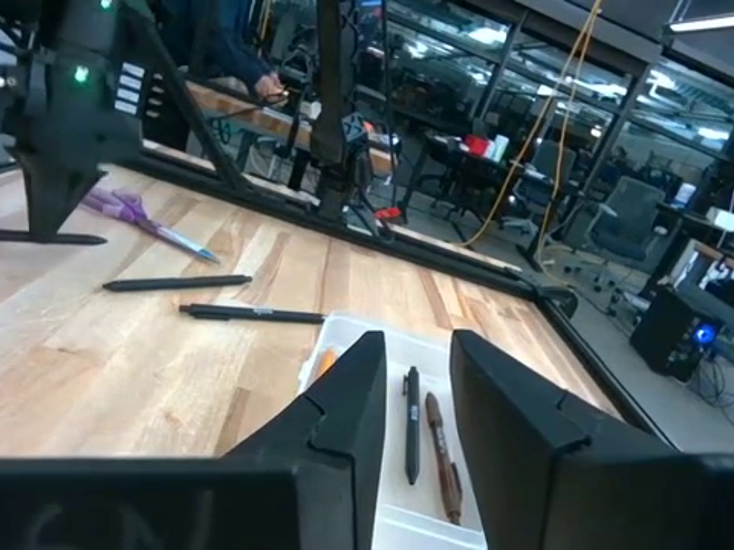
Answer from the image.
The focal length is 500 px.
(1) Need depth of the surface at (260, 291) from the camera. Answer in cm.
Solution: about 52.4 centimetres
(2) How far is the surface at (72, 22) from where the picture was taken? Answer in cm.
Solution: about 35.8 centimetres
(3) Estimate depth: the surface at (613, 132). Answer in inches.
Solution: about 171.8 inches
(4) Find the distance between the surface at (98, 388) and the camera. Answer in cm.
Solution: about 32.6 centimetres
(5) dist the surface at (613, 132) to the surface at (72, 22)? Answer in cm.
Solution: about 481.3 centimetres
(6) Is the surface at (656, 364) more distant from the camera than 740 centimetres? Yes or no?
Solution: no
